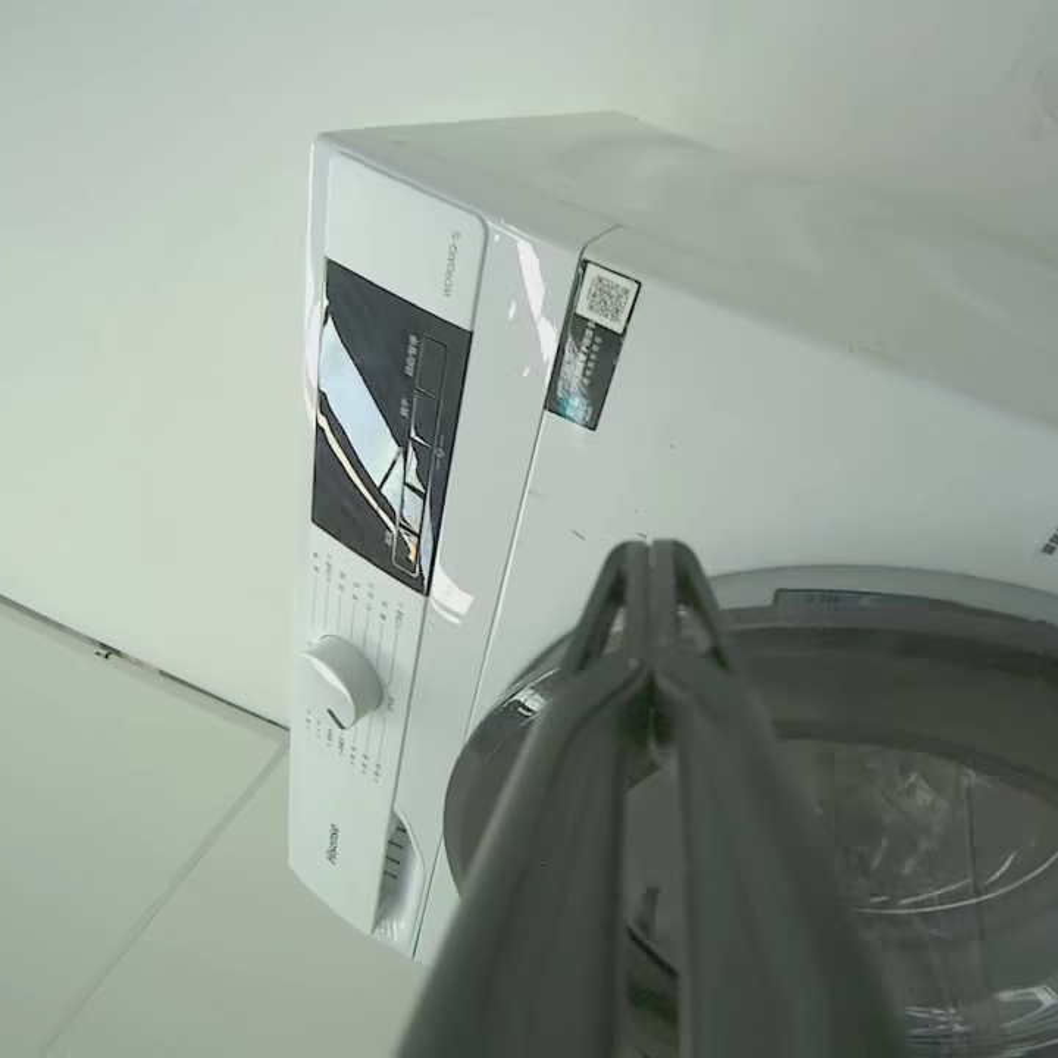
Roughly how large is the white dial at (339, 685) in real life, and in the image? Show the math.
Actual size: about 5.3 cm
Edge pixels: (311, 647), (363, 716)
Size in pixels = sqrt((363 - 311)^2 + (716 - 647)^2) = 86 px
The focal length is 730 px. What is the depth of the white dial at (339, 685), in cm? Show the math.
Depth = focal length * actual size / size in pixels = 730 * 5.3 / 86 = 45.0 cm
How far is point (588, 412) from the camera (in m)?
0.314
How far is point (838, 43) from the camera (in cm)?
71.6
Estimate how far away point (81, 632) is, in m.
1.720
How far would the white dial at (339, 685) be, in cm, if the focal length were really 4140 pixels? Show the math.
Depth = focal length * actual size / size in pixels = 4140 * 5.3 / 86 = 255.1 cm
